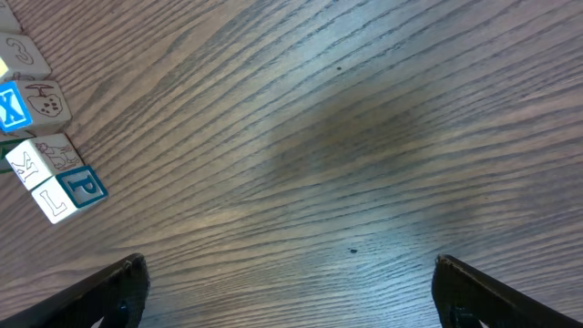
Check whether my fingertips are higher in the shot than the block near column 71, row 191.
no
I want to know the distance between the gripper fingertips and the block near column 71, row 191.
0.199m
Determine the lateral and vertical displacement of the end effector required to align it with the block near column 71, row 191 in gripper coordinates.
0.160m left / 0.037m down
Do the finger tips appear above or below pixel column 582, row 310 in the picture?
above
